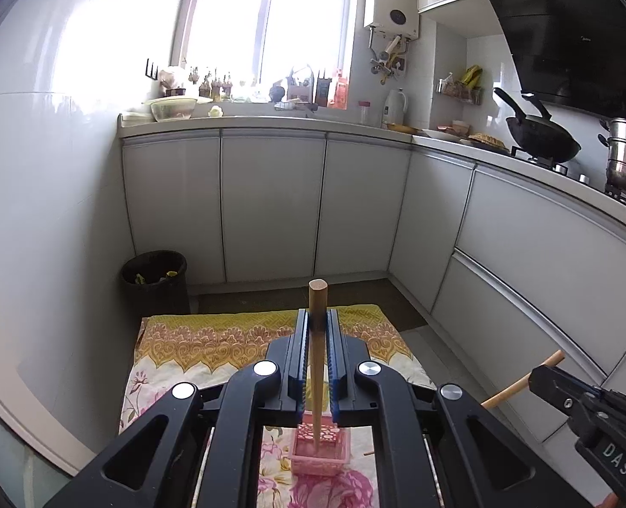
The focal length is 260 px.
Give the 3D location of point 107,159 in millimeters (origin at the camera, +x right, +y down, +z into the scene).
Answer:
(-683, -312, 632)

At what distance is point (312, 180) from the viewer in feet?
3.299

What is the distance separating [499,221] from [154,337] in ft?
3.225

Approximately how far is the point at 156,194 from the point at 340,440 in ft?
3.160

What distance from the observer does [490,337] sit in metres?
0.696

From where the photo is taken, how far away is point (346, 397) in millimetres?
68

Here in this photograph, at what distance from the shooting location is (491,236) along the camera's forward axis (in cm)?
69.6

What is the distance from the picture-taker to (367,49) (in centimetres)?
122.1

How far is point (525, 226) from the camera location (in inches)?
22.23

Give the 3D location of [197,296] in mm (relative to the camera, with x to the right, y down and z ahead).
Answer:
(-532, 195, 1116)

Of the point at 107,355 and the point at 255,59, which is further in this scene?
the point at 255,59

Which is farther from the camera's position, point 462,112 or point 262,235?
point 462,112

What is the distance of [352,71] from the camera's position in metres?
1.291

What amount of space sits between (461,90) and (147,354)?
173.8 centimetres

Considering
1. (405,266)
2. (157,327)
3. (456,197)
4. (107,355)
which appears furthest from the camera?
(405,266)

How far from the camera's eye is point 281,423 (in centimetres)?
6.4

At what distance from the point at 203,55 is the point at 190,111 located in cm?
60.1

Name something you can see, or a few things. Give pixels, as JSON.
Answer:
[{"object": "pink basket", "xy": [324, 448]}, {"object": "wooden chopstick", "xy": [317, 358]}]
